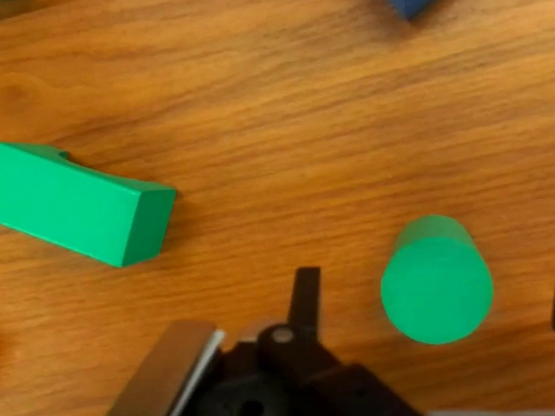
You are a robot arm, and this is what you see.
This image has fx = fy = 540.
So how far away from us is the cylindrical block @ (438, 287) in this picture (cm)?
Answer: 14.4 centimeters
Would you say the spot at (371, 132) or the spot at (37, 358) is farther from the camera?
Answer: the spot at (37, 358)
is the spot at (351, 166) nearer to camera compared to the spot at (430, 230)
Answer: no
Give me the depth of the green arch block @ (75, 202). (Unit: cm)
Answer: 20.5 centimeters
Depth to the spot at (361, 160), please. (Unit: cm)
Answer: 20.7 centimeters
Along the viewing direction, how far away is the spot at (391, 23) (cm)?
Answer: 20.0 centimeters
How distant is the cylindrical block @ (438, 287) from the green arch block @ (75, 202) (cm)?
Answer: 13.2 centimeters
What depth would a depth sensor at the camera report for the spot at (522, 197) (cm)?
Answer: 19.1 centimeters
